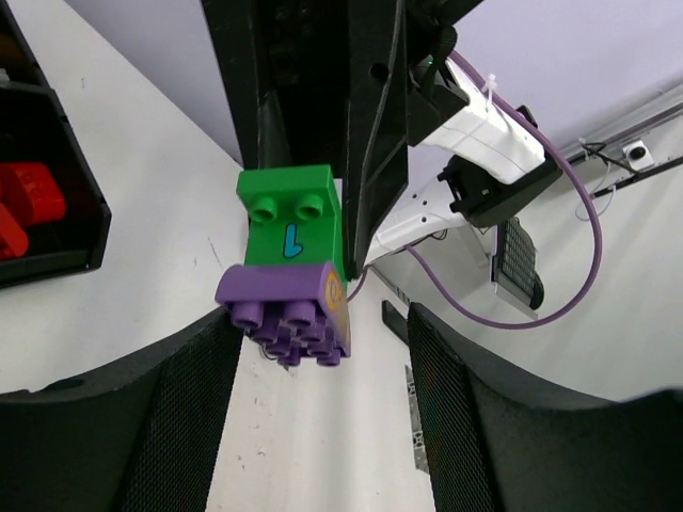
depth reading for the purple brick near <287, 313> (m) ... 0.117
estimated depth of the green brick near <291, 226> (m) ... 0.140
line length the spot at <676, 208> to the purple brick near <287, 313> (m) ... 1.259
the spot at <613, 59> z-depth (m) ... 0.702
